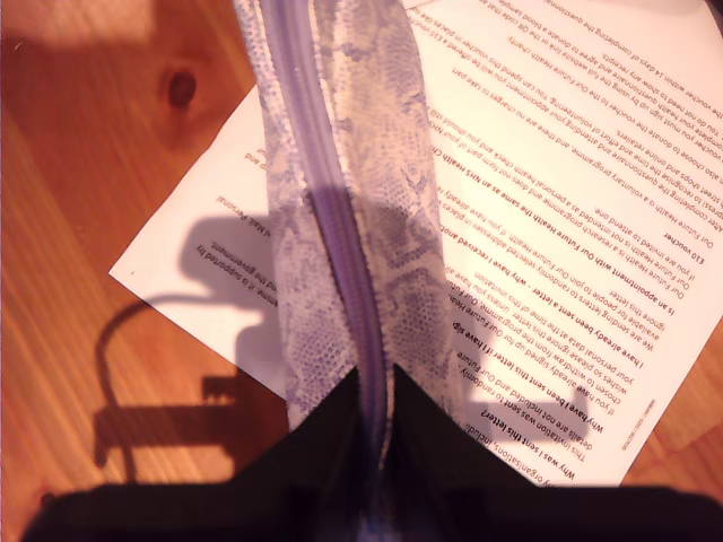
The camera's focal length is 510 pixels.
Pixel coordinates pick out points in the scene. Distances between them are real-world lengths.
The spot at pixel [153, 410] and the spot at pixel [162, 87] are 12.6cm apart.
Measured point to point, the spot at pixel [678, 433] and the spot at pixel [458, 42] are 17.6cm apart.
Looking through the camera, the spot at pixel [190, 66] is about 20.7cm away.
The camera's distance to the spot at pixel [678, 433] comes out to 19.5cm.
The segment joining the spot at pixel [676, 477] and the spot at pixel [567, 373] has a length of 5.5cm.
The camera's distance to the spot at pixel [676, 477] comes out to 19.3cm.
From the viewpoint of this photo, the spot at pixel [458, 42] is 21.1cm away.
